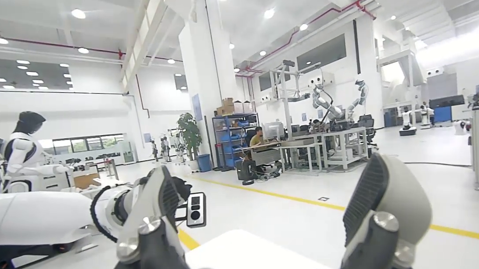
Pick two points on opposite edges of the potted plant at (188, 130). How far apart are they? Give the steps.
Actual size ~ 120.4 cm
Edges: (183, 114), (197, 154)
Size in pixels = sqrt((197 - 183)**2 + (154 - 114)**2) = 42 px
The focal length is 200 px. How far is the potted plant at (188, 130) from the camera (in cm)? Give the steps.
Depth = focal length * actual size / size in pixels = 200 * 120.4 / 42 = 573.3 cm
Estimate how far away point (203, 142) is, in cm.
536.5
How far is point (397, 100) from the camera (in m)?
5.74
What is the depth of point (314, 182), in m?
3.38
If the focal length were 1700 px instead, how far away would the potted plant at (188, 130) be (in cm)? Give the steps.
Depth = focal length * actual size / size in pixels = 1700 * 120.4 / 42 = 4873.3 cm
